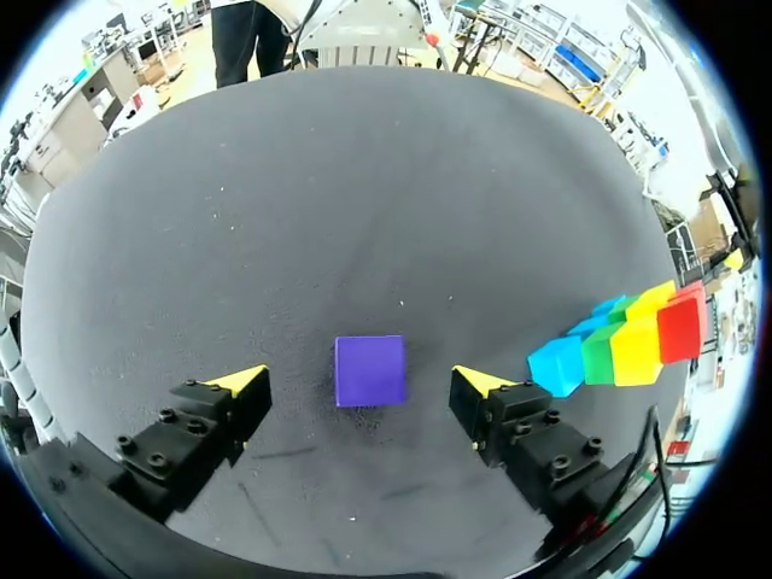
[request] Give me the width of the purple cube, please.
1) 61 millimeters 2) 29 millimeters
[reply] 2) 29 millimeters
